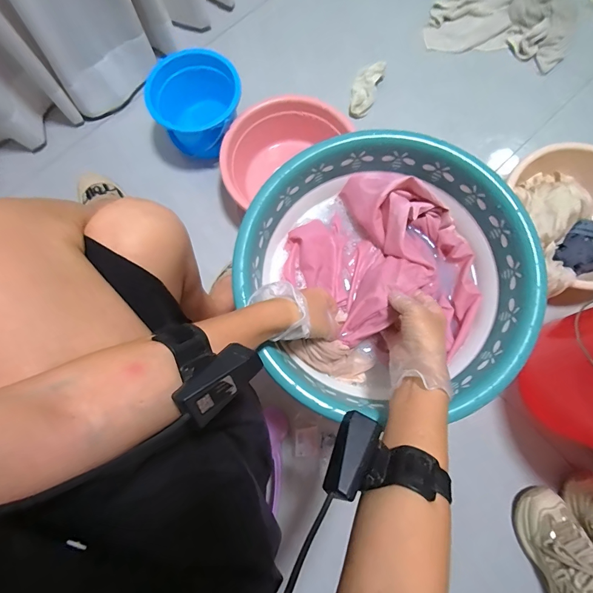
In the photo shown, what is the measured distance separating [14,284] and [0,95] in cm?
82.0

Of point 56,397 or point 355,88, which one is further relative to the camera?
point 355,88

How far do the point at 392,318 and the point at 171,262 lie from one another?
0.27 meters

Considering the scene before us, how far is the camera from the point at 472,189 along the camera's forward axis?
1.536 ft

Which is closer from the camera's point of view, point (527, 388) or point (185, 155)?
point (527, 388)

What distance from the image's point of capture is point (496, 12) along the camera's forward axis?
95.5 cm

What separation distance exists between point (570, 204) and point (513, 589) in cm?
81.5

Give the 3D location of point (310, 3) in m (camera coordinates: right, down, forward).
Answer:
(0.043, -0.884, 1.051)

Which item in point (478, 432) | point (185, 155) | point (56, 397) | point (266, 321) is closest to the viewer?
point (56, 397)

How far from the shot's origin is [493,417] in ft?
2.53

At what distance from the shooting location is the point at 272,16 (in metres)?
1.02

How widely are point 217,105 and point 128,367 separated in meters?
0.81

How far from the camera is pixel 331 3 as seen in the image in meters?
1.07

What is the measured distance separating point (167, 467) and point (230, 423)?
0.08m

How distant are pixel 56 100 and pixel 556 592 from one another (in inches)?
59.05

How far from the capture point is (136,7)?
85.8cm

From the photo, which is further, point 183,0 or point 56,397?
point 183,0

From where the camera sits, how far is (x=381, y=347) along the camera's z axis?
482mm

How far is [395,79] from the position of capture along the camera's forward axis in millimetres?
969

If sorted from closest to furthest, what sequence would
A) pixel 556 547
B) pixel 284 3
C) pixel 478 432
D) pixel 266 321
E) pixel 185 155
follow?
pixel 266 321, pixel 556 547, pixel 478 432, pixel 185 155, pixel 284 3

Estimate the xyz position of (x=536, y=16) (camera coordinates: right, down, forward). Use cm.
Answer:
(63.9, -74.4, 92.7)

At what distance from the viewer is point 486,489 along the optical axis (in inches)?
30.67

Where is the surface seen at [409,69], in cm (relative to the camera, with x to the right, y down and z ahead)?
(31.1, -62.4, 95.9)
